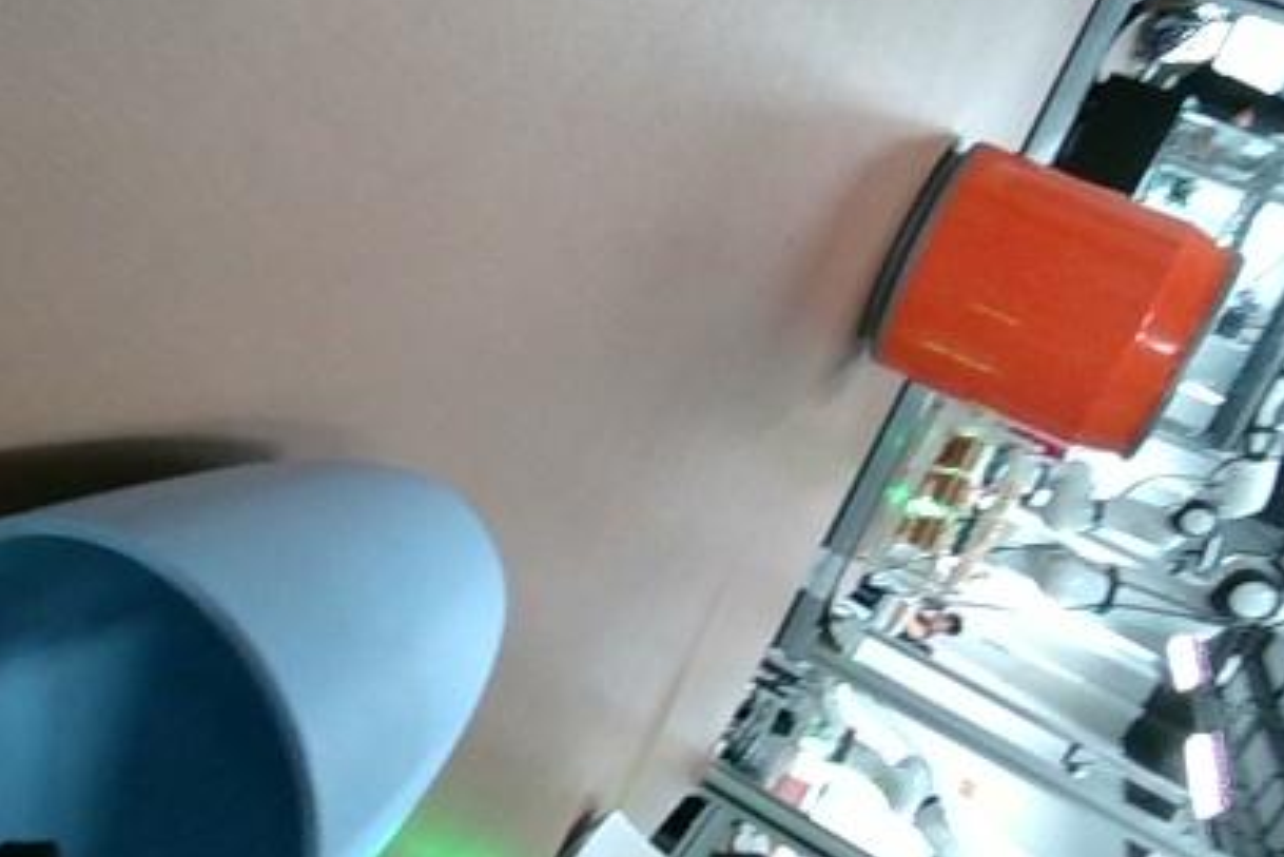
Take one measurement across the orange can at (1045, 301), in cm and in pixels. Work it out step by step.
Physical size ≈ 17.2 cm
Edge pixels: (997, 413), (1096, 187)
Size in pixels = sqrt((1096 - 997)^2 + (413 - 187)^2) = 247 px
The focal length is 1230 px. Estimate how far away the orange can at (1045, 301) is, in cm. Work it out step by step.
Depth = focal length * physical size / size in pixels = 1230 * 17.2 / 247 = 85.7 cm
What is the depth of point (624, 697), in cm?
78.0
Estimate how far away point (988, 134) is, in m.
1.031
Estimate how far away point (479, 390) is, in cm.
33.6
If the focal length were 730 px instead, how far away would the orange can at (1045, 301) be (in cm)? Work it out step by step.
Depth = focal length * physical size / size in pixels = 730 * 17.2 / 247 = 50.8 cm
